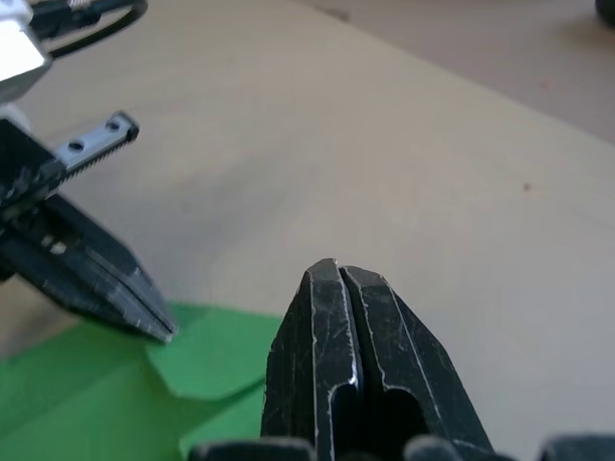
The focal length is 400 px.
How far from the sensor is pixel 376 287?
0.077 metres

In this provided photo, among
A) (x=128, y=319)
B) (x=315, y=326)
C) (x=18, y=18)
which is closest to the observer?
(x=315, y=326)

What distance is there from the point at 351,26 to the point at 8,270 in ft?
1.019

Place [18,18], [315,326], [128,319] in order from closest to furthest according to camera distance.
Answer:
1. [315,326]
2. [18,18]
3. [128,319]

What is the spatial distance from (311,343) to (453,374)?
2.4 centimetres

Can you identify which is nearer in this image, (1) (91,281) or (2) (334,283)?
(2) (334,283)

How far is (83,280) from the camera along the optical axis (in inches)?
5.70

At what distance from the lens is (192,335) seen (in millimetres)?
165

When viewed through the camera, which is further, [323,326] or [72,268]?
[72,268]

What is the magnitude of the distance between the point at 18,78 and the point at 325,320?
12.5 cm

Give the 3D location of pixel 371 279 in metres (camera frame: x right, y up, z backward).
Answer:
(0.013, -0.010, -0.081)

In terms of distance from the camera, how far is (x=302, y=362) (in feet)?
0.206

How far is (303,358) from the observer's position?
6.3cm

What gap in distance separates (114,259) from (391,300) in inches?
4.76

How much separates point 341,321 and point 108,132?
153 mm

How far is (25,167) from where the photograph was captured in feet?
0.495

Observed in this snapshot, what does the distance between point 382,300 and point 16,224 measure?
142mm

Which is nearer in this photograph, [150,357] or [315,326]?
[315,326]

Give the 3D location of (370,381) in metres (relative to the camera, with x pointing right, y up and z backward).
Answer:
(0.010, -0.024, -0.061)

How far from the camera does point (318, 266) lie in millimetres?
87

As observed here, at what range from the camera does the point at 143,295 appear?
0.156 m

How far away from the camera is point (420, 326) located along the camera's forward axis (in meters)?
0.071

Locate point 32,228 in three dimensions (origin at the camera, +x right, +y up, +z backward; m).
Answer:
(-0.106, 0.001, -0.151)
